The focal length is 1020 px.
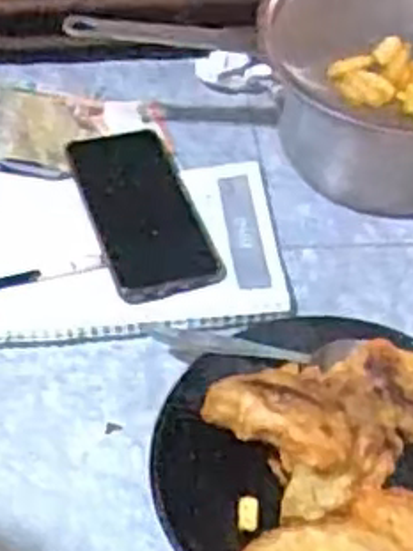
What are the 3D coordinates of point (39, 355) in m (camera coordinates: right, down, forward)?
(-0.113, 0.054, 0.689)

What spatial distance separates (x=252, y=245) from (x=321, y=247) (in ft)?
0.168

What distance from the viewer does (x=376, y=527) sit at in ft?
1.887

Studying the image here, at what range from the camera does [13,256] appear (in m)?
0.732

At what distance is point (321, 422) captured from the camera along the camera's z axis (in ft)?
1.946

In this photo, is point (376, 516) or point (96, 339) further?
point (96, 339)

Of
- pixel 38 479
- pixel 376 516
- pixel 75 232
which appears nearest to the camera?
pixel 376 516

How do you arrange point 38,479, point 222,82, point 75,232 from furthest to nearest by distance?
point 222,82, point 75,232, point 38,479

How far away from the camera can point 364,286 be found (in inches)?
29.22

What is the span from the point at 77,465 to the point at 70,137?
0.913ft

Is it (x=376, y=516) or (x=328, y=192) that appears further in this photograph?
(x=328, y=192)

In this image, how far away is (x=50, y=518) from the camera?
617 millimetres

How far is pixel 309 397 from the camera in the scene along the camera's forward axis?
0.618 m

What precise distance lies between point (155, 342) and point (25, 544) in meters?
0.166

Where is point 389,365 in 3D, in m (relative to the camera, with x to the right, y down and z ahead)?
(0.117, 0.058, 0.653)

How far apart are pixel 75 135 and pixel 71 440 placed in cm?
26.0

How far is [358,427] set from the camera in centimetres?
60.3

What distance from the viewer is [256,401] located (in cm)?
60.7

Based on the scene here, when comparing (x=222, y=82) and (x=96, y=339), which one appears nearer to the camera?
(x=96, y=339)

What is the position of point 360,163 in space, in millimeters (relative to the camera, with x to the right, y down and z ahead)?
(116, -84, 780)

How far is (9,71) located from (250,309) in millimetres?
325

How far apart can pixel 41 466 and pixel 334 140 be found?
1.085 feet

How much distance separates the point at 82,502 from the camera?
2.054 ft
